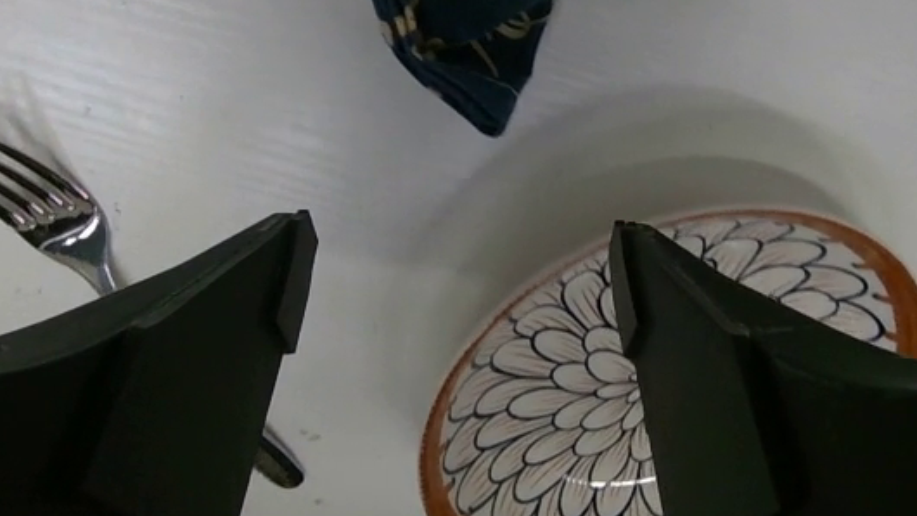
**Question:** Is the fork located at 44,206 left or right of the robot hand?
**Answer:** Left

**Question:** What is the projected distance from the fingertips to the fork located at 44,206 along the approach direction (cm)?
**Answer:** 4.0 cm

